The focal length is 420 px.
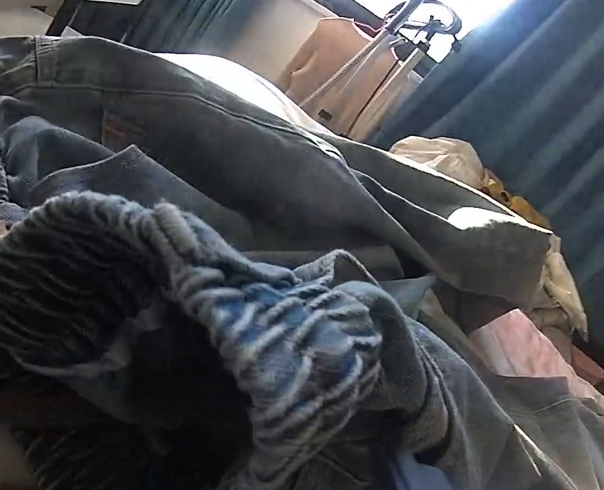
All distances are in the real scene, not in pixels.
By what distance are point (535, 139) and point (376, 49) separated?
0.719 m

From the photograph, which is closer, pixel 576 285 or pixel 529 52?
pixel 529 52

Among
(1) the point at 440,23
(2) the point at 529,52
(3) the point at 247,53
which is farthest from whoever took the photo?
(3) the point at 247,53

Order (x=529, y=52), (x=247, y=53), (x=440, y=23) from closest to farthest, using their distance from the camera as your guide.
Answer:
(x=440, y=23) < (x=529, y=52) < (x=247, y=53)

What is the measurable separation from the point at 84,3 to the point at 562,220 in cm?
182.5

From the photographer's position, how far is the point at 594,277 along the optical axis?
1.563 meters

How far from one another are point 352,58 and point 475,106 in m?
0.505

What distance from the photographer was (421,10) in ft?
3.903

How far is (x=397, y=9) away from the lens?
1288mm

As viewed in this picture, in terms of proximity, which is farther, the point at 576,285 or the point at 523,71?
the point at 576,285

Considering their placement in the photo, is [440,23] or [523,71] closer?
[440,23]

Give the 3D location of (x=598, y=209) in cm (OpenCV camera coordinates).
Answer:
(126.1, -21.1, 147.7)

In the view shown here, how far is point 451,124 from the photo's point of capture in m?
1.488

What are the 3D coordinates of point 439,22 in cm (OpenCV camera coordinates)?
(41.5, -69.4, 111.3)

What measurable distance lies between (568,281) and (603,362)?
0.856m

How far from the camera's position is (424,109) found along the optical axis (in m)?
1.484

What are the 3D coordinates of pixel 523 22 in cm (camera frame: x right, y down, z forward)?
(82.6, -87.7, 127.3)

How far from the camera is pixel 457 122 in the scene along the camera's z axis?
4.866ft

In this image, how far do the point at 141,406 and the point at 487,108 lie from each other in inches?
64.92

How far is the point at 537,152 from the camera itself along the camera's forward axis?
1475 mm

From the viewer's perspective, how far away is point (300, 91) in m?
1.462

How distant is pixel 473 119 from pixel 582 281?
87.4cm

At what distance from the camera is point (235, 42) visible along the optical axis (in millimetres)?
1565
